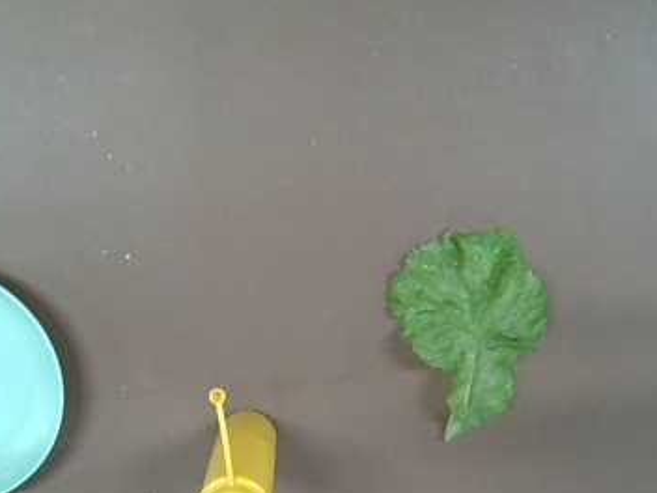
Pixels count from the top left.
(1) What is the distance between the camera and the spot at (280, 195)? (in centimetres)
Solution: The spot at (280, 195) sits about 56.6 centimetres away.
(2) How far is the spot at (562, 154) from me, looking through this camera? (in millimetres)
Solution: Its depth is about 570 millimetres.
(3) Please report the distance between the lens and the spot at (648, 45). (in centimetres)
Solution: 56.5 centimetres or so.
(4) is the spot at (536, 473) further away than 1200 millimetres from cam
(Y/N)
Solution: N
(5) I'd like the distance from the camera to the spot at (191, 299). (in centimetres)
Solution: I'd estimate 57.1 centimetres.
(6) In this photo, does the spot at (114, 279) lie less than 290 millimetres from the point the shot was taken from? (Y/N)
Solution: N
